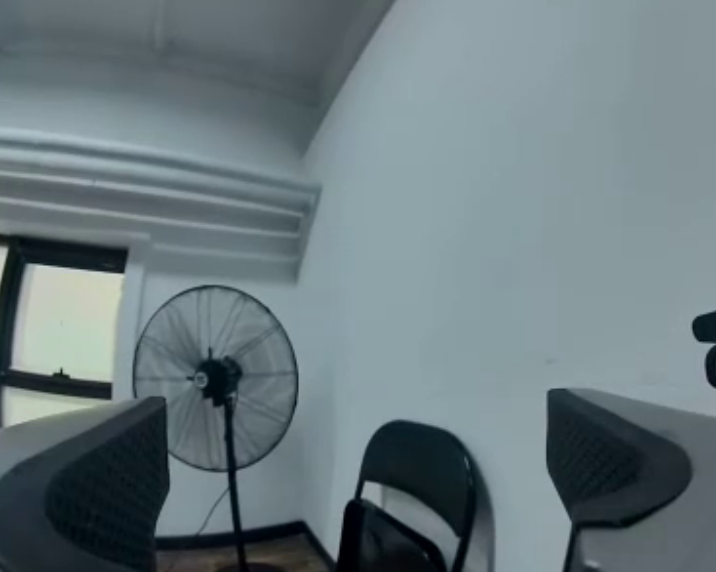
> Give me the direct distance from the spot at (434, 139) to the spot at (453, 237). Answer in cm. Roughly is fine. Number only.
31
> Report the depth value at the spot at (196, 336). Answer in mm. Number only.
1179
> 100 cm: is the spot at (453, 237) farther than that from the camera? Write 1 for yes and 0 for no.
0
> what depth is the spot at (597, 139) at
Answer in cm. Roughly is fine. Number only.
38
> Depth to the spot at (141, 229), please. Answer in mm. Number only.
1516
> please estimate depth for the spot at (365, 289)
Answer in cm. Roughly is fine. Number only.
107
